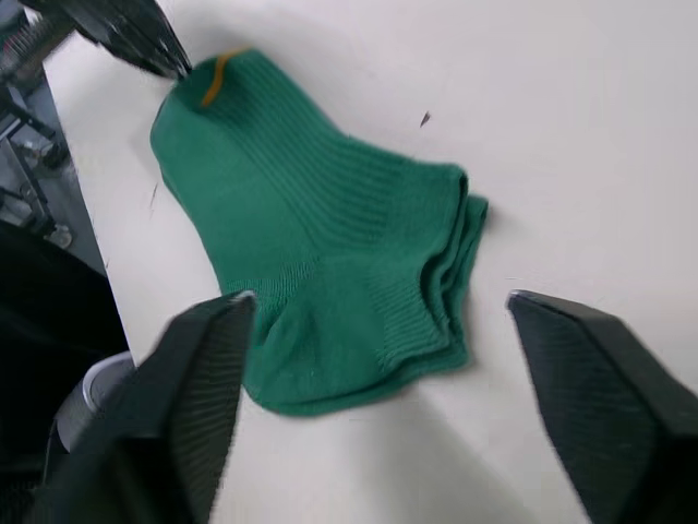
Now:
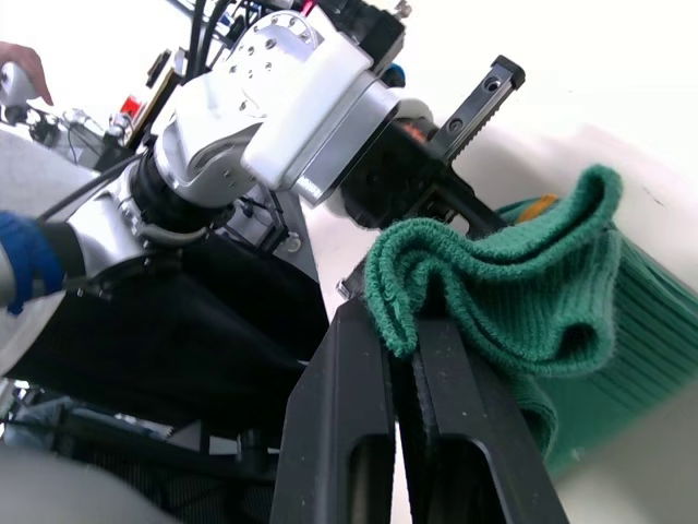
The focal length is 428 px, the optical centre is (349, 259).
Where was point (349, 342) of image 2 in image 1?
on the gripper
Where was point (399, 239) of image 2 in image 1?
moved
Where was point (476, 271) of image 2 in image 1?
moved
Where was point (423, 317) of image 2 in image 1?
on the gripper
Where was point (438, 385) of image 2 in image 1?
on the gripper
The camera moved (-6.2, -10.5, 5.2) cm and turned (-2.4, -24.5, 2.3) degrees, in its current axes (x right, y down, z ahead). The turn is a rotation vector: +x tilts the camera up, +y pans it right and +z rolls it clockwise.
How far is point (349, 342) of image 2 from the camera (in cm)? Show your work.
Same point in image 1: it moves with the camera, so can't triangulate
Depth by eye ≈ 6.8 cm
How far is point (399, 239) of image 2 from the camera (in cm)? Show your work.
Same point in image 1: it moved, so can't triangulate
Depth by eye ≈ 7.7 cm
